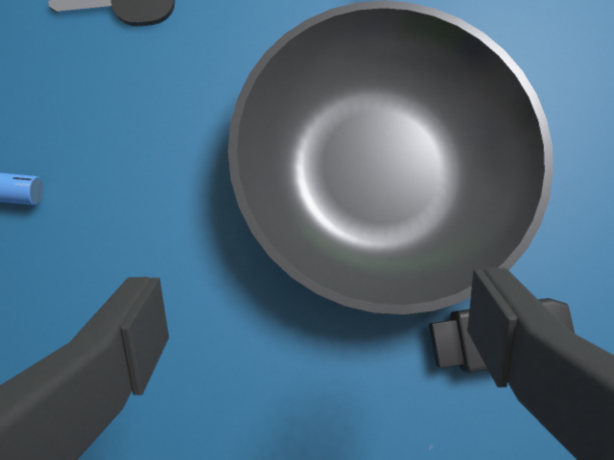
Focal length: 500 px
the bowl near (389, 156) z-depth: 190 millimetres
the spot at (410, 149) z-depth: 191 millimetres
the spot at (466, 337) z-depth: 172 millimetres
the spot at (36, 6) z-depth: 198 millimetres
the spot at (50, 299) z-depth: 178 millimetres
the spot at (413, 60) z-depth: 190 millimetres
